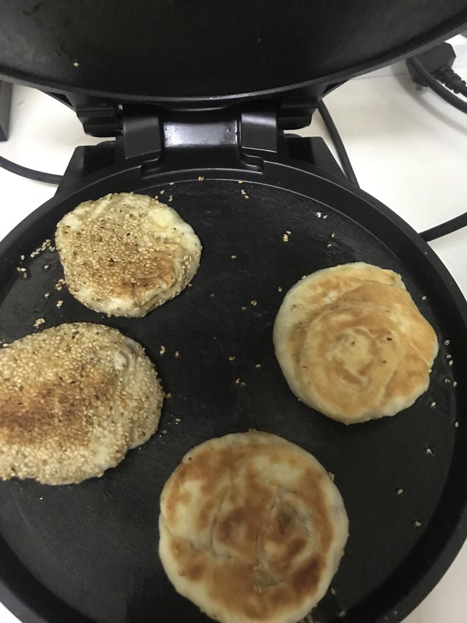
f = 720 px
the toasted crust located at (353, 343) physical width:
10.0 centimetres.
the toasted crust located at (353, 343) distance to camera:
43.1 centimetres.
